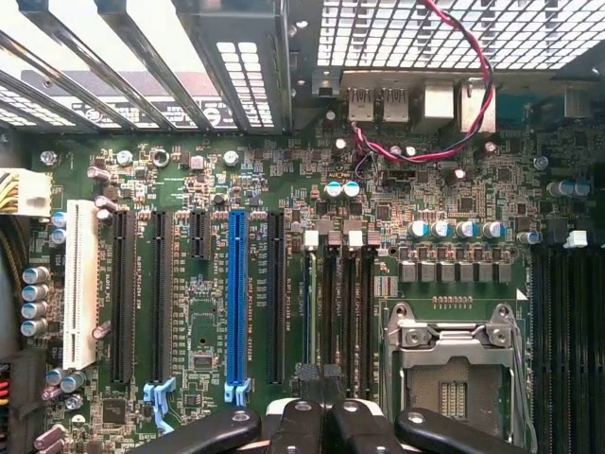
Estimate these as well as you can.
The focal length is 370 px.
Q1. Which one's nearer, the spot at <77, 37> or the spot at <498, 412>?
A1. the spot at <77, 37>

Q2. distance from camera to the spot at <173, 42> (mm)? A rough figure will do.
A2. 113 mm

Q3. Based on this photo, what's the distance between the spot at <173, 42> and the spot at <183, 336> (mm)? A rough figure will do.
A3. 147 mm

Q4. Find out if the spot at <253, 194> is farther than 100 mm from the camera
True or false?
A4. true

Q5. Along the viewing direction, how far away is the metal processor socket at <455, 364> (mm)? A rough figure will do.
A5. 198 mm

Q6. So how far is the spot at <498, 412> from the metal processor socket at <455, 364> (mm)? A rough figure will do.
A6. 35 mm

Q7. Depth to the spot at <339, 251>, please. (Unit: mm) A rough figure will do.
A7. 193 mm

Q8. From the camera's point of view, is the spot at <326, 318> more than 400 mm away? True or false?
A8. false

